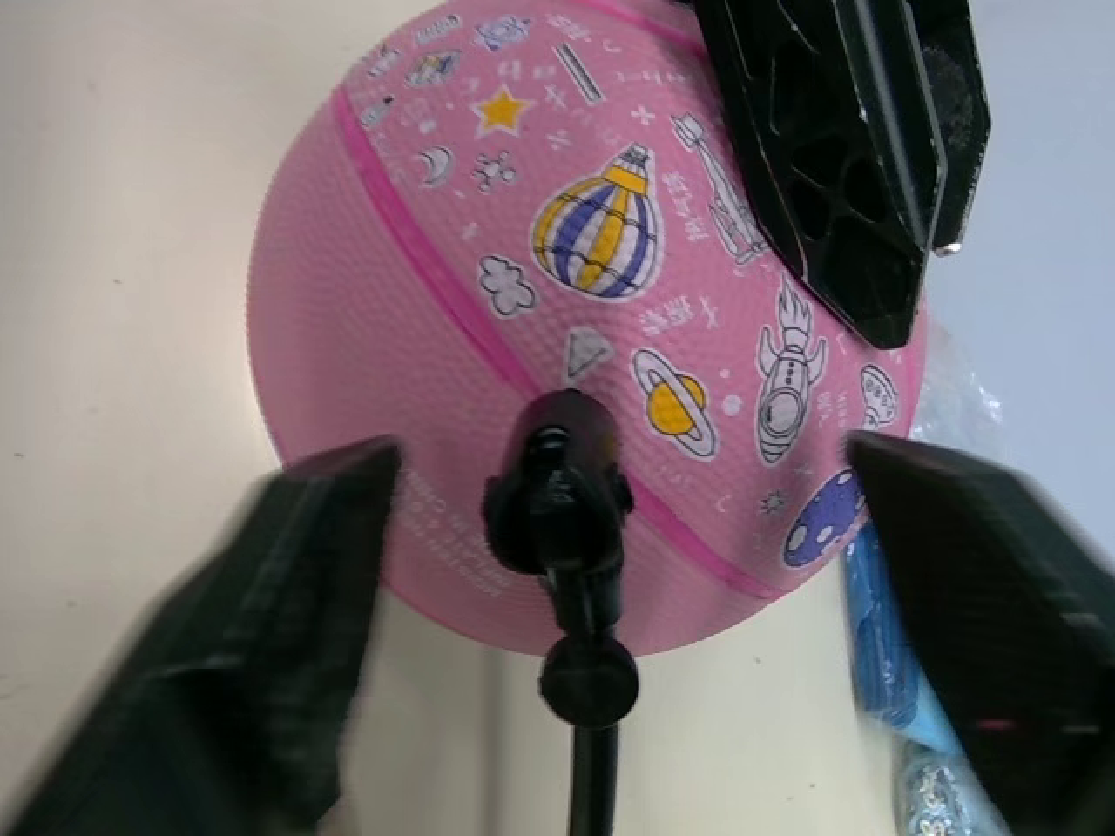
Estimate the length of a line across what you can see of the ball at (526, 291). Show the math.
True span ~ 12.2 cm
Opposite edges: (359, 62), (759, 609)
Apparent span = sqrt((759 - 359)**2 + (609 - 62)**2) = 678 px
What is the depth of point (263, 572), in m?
0.062
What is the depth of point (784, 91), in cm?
9.9
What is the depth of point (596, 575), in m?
0.083
